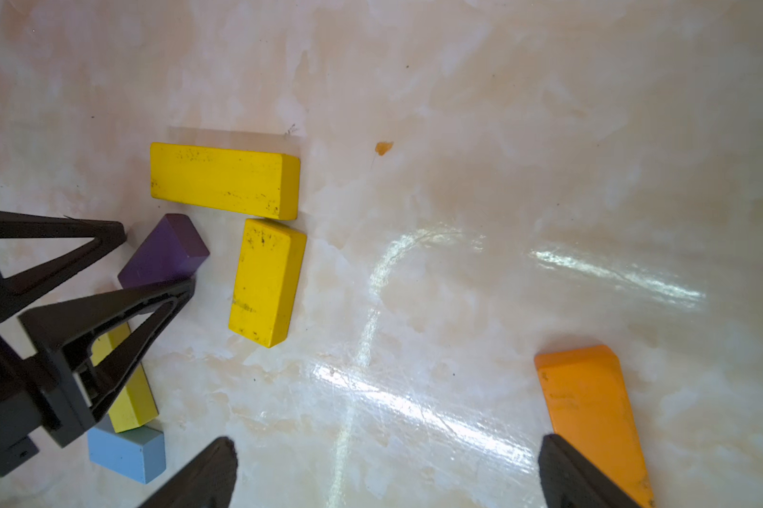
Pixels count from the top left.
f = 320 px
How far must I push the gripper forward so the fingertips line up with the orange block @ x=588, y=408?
In the pointing direction, the distance still to close between the jaws and the orange block @ x=588, y=408 is 0.028 meters.
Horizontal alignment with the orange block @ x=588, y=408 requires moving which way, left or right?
To line up with the orange block @ x=588, y=408, the gripper must shift right.
